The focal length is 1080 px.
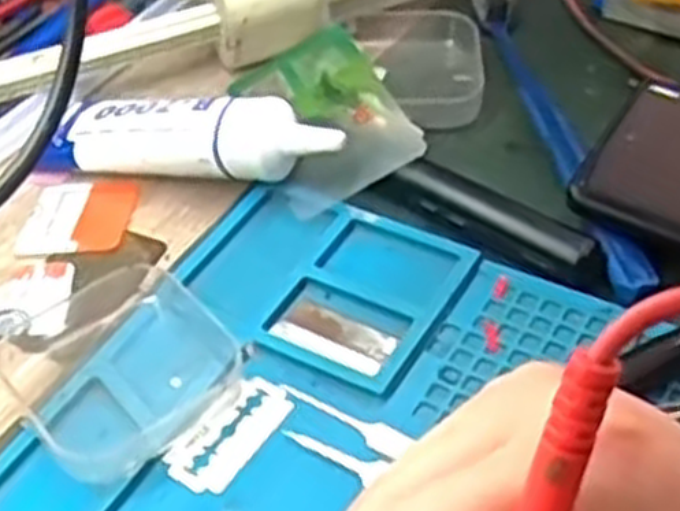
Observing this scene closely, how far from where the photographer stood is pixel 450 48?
45.9cm

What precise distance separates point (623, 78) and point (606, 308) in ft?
0.44

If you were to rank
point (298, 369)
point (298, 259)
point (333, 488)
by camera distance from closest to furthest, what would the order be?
point (333, 488), point (298, 369), point (298, 259)

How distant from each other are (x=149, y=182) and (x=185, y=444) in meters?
0.13

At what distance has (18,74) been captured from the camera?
42.5cm

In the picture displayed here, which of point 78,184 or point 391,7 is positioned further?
point 391,7

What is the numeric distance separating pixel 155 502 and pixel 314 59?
19.5cm

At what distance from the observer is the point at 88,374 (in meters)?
0.34

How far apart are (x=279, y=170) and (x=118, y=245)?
0.07 metres

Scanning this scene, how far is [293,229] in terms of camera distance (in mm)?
382

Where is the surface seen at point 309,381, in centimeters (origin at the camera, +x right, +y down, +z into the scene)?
(-0.9, 3.9, 33.4)

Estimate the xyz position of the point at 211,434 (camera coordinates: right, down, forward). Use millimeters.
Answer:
(-39, 54, 323)

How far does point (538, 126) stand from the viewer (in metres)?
0.42

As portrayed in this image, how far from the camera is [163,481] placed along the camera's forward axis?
1.023ft

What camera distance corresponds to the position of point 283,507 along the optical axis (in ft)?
1.00

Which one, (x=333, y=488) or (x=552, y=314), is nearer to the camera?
(x=333, y=488)

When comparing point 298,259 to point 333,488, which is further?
point 298,259

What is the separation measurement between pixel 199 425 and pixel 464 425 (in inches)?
5.76

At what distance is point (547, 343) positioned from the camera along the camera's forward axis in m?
0.34

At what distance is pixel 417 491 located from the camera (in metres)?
0.18

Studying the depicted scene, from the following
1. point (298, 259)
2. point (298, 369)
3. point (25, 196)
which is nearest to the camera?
point (298, 369)

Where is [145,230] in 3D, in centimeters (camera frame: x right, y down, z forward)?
(-7.2, -0.9, 39.7)

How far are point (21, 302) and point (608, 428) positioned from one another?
25.0 cm
